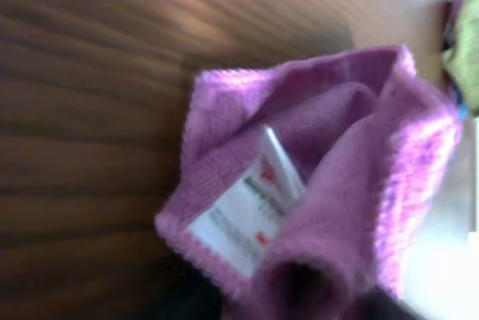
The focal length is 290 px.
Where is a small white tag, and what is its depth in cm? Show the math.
Pixel: (235, 227)
Edge pixels: (217, 254), (290, 162)
Apparent span = √((290 - 217)² + (254 - 162)²) = 117 px
Actual span ≈ 3.3 cm
Distance = focal length · actual span / apparent span = 290 · 3.3 / 117 = 8.2 cm
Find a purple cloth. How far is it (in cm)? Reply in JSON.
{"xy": [364, 123], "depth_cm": 9.0}
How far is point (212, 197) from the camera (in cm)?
8.0
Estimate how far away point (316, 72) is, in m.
0.109
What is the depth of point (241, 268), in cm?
7.0
